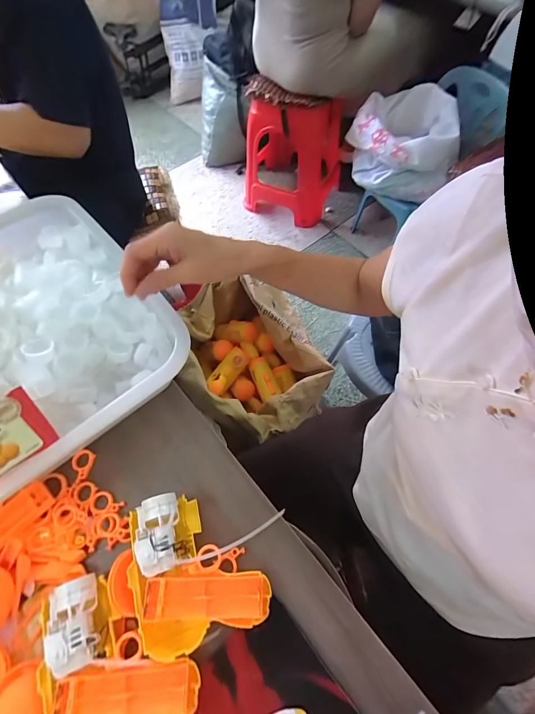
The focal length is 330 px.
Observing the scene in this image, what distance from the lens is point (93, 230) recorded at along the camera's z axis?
0.454m

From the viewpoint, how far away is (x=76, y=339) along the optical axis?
372 millimetres

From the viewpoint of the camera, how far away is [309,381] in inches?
28.31

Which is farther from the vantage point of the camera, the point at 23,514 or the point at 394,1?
the point at 394,1

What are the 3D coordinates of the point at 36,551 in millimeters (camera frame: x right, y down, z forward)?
(-239, 202, 337)

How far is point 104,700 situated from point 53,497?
0.191m

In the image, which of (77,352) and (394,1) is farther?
(394,1)

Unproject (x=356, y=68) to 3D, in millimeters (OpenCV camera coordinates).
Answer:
(329, -1070, 1209)

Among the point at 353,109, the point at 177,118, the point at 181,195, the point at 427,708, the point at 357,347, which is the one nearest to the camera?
the point at 427,708

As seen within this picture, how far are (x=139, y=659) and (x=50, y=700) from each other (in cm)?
7.4

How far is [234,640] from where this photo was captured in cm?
31.8

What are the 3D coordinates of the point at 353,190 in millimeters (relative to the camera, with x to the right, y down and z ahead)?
(443, -859, 1684)

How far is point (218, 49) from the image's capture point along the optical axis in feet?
5.200

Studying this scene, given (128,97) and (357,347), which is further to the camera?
(128,97)

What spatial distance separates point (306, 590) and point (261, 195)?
1.594 metres

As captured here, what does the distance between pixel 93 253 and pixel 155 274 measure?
179 millimetres

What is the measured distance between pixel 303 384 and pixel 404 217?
95.0 cm

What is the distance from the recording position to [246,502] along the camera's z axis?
14.67 inches

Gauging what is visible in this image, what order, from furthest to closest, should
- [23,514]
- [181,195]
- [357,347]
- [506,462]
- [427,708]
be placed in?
1. [181,195]
2. [357,347]
3. [23,514]
4. [427,708]
5. [506,462]

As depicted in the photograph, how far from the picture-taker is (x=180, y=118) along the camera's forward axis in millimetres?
2046

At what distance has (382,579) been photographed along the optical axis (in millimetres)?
503

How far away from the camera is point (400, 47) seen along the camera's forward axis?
120.4cm

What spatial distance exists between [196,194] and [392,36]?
104.0cm
